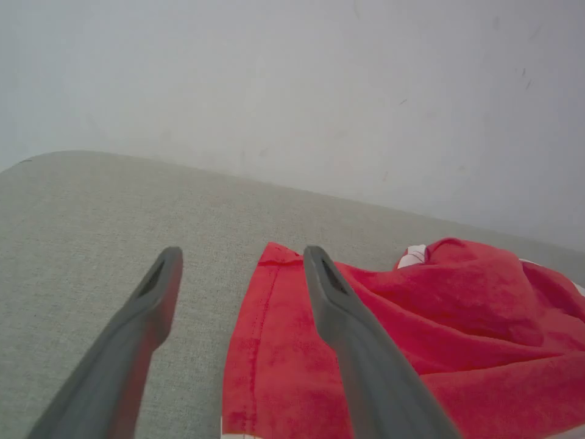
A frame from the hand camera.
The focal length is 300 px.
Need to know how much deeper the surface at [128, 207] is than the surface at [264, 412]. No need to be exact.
0.13 metres
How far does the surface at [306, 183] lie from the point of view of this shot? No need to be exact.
0.59 metres
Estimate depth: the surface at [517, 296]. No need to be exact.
0.22 metres
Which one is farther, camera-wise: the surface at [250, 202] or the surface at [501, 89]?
the surface at [501, 89]
